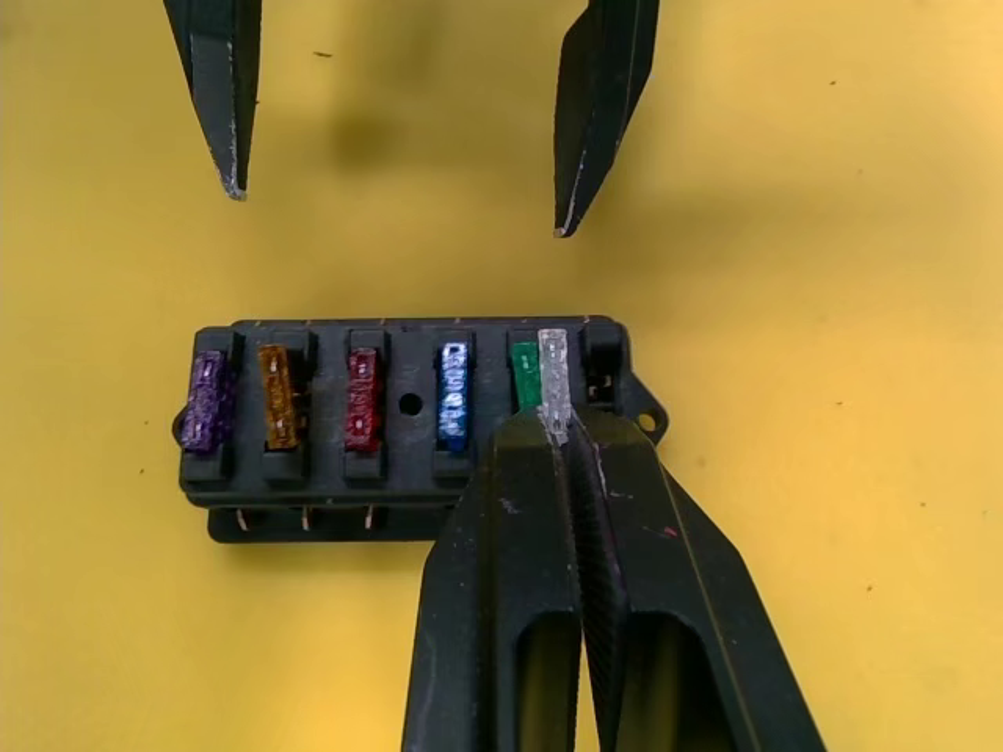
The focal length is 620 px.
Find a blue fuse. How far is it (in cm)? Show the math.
Pixel: (455, 356)
Edges: (452, 342), (452, 451)
Span in pixels = 451 − 342 = 109 px
Actual span ≈ 2.1 cm
Distance = focal length × actual span ÷ span in pixels = 620 × 2.1 ÷ 109 = 11.9 cm
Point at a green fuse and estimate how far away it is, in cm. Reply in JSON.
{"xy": [524, 351], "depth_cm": 11.2}
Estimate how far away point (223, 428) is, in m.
0.116
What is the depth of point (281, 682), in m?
0.121
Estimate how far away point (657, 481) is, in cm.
7.1
